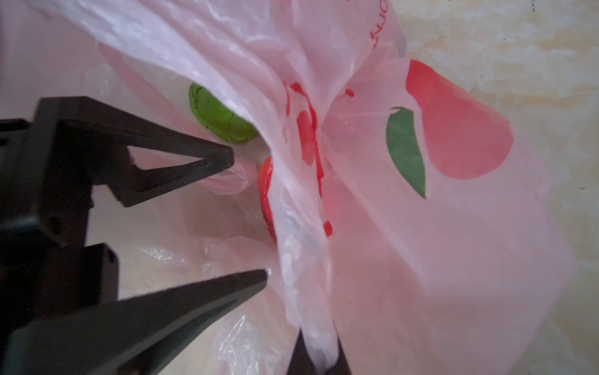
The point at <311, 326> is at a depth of 7.6 cm.
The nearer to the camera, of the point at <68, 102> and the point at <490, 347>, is the point at <68, 102>.
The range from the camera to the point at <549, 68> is 19.6 cm.
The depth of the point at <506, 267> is 15.3 cm.
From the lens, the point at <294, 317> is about 7.9 cm away.
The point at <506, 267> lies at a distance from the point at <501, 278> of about 0.8 cm.
